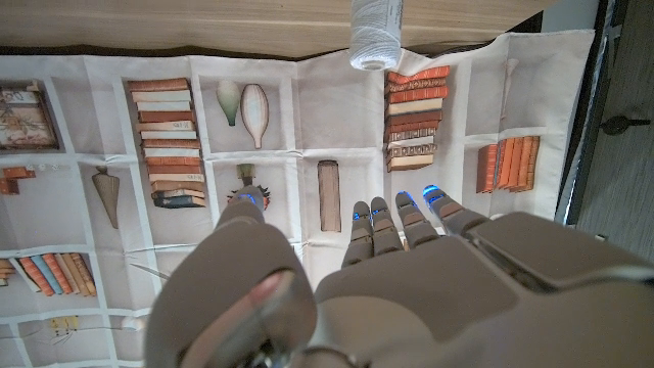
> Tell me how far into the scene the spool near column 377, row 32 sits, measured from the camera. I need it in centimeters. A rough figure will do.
Looks like 21 centimeters.
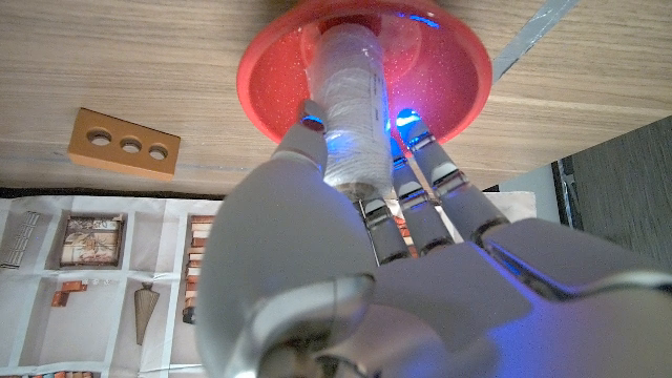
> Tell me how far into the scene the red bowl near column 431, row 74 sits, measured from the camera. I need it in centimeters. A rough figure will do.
Looks like 18 centimeters.
